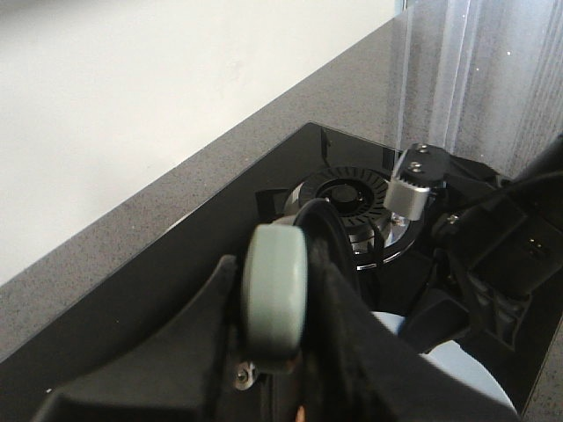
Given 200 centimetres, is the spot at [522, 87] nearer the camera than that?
yep
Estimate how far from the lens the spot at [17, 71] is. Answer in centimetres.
Around 44.1 centimetres.
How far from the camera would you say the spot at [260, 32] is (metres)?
About 0.704 metres.
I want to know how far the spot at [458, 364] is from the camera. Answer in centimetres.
Its depth is about 32.3 centimetres.
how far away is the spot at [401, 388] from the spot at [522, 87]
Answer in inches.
Just about 31.9 inches.
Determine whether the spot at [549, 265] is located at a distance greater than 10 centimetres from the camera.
yep
